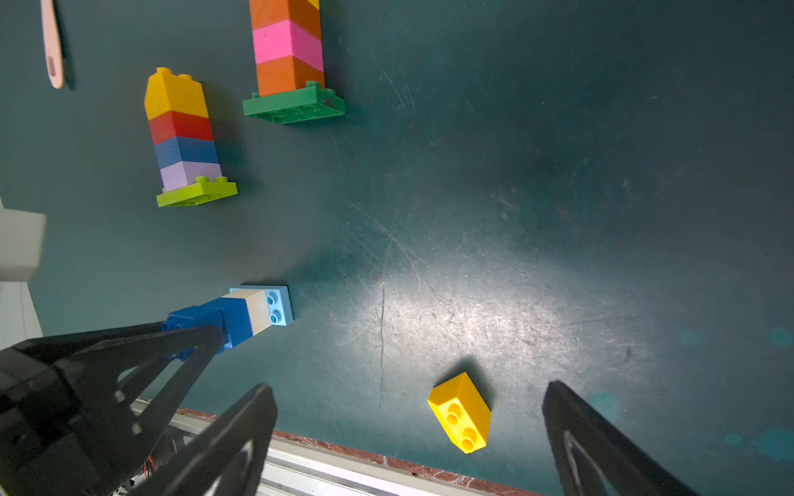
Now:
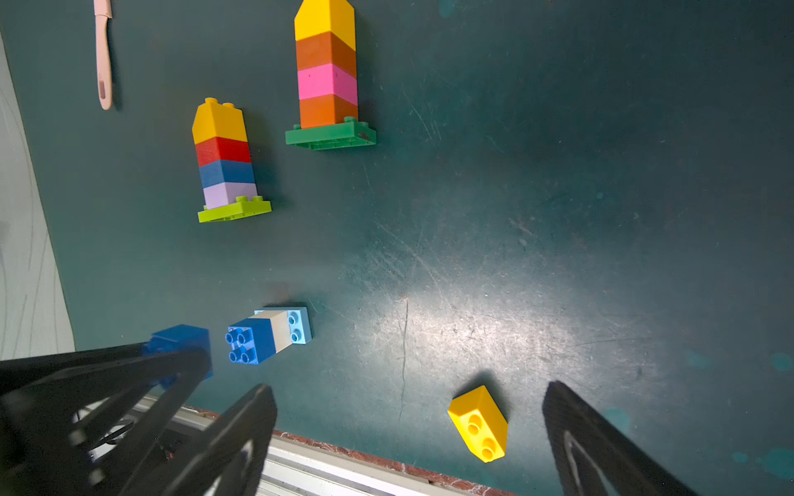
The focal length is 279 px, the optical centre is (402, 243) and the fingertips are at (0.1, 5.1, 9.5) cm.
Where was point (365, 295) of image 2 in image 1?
[339, 280]
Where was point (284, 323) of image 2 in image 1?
[262, 304]
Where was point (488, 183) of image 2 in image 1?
[466, 152]
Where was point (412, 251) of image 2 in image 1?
[387, 231]
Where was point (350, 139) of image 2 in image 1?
[314, 108]
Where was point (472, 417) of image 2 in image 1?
[451, 406]
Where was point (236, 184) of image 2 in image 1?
[197, 164]
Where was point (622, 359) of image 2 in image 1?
[610, 339]
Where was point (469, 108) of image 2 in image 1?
[443, 70]
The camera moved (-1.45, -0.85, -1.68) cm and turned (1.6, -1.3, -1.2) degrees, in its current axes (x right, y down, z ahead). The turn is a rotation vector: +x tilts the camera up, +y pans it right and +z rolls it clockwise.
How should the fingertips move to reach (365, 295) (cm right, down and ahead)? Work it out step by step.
In image 1: (339, 280)
Lens distortion: small
Without the rotation = (339, 280) rotated by (-1.6, 1.3, 1.2) degrees = (345, 286)
Disparity in x = 345 - 365 = -20 px
Pixels from centre = 345 - 402 = -57 px
Depth = (focal length * move right - pixels from centre * move ahead) / disparity = (279 * (-1.45) - (-57) * (-1.68)) / (-20) = (-404.55 - 95.76) / (-20) = -500.31 / (-20) = 25.0 cm
Right of the camera: about -3.4 cm
Down from the camera: about 4.3 cm
Offset = (right, down, depth) - fingertips = (-3.4, 4.3, 25.0) - (0.1, 5.1, 9.5) = (-3.5, -0.8, 15.5) cm
Is that point where the fingertips would close? no
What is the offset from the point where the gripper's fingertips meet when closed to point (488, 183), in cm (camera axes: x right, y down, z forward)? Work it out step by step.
In image 1: (466, 152)
Lens distortion: small, but non-square pixels can throw off triangulation
Estimated depth: about 19.4 cm
Right of the camera: about 5.9 cm
Down from the camera: about -3.9 cm
Offset = (right, down, depth) - fingertips = (5.9, -3.9, 19.4) - (0.1, 5.1, 9.5) = (5.8, -9.0, 9.9) cm
Is that point where the fingertips would close? no
